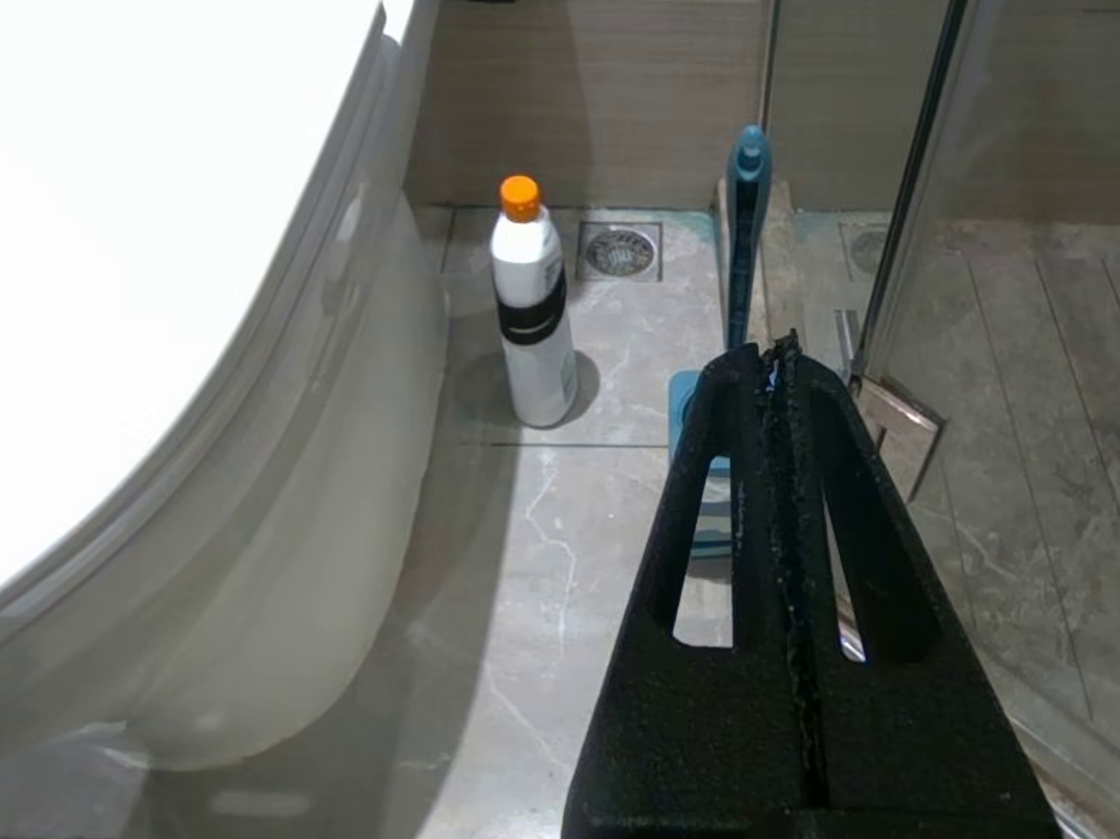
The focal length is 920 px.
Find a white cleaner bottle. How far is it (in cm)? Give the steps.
Location: (524, 241)
Endpoints: (497, 305), (565, 297)
Size in the image = sqrt((565 - 497)^2 + (305 - 297)^2) = 68 px
Physical size ≈ 5.6 cm
Depth = focal length * physical size / size in the image = 920 * 5.6 / 68 = 75.8 cm
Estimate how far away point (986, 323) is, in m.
0.451
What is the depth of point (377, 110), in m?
0.550
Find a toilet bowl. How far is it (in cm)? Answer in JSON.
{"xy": [107, 302], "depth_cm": 42.4}
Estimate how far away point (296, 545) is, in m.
0.606
